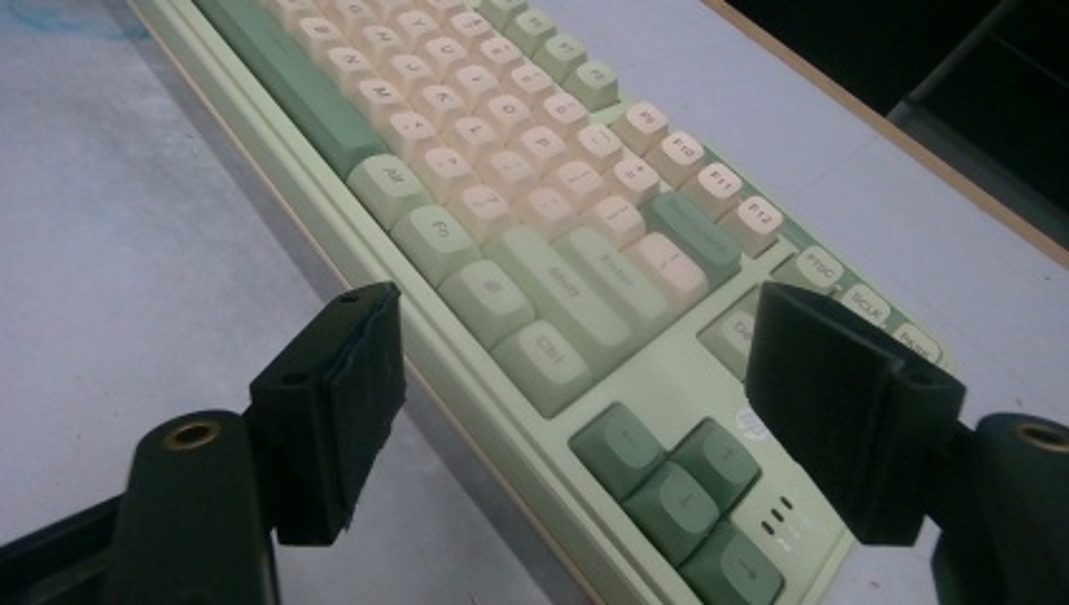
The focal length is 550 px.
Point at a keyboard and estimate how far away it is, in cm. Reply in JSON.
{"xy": [480, 180], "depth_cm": 17.4}
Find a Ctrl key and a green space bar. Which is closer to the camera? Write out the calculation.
Ctrl key: at (543, 364), depth ≈ 13.9 cm
Green space bar: at (344, 137), depth ≈ 16.6 cm
Compare the depths: 13.9 < 16.6
Answer: Ctrl key
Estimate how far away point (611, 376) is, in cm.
15.0
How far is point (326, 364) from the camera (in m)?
0.070
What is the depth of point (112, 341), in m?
0.136
